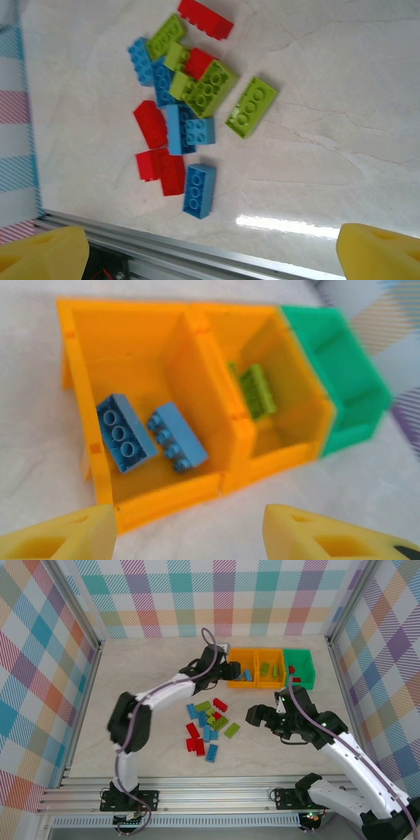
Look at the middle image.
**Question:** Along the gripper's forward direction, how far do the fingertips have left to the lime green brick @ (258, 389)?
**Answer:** 240 millimetres

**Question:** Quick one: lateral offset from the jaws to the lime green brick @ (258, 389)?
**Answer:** right by 83 millimetres

